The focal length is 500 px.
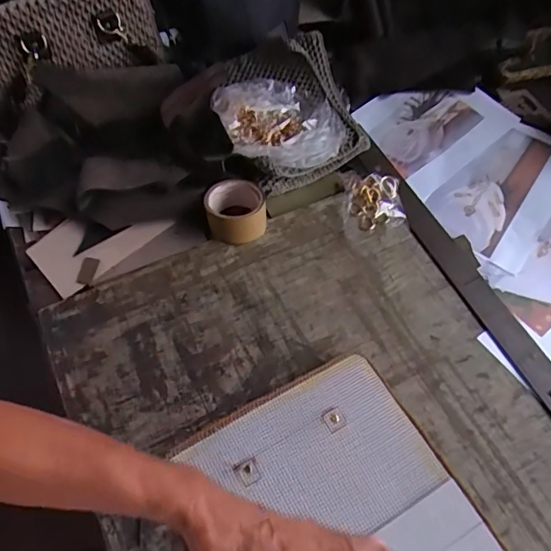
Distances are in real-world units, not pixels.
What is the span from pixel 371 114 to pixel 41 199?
0.588 metres

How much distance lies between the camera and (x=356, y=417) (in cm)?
58.9

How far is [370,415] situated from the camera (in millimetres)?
590

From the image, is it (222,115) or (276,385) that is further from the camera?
(222,115)

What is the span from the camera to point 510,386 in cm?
63.6

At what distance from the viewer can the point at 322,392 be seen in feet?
1.972

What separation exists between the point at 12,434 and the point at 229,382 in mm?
293

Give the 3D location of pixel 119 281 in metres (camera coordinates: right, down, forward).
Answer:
(-0.218, 0.008, 0.693)

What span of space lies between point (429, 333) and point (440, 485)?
195 millimetres

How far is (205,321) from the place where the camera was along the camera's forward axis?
65.5 centimetres

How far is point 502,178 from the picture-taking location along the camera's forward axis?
0.826m

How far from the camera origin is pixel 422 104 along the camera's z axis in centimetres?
92.7

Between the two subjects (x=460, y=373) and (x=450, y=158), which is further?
(x=450, y=158)

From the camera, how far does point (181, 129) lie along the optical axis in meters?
0.842

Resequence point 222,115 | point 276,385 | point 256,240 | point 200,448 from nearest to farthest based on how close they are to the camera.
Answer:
point 200,448
point 276,385
point 256,240
point 222,115

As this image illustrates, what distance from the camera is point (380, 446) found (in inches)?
22.69

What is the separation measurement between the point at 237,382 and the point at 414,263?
319 mm

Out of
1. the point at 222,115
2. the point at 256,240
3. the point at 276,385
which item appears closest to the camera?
the point at 276,385

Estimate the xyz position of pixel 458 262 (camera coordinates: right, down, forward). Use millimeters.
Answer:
(271, -19, 735)

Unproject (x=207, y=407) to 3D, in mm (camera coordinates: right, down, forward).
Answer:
(-81, 159, 596)

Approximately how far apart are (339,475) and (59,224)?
1.716ft

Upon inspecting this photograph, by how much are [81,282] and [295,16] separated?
645mm

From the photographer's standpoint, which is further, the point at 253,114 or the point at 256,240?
the point at 253,114
